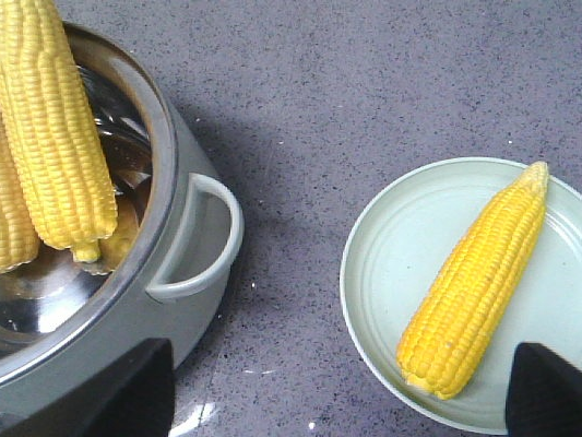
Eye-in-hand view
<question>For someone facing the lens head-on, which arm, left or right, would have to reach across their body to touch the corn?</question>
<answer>Right</answer>
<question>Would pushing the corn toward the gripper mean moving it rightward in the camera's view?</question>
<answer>No</answer>
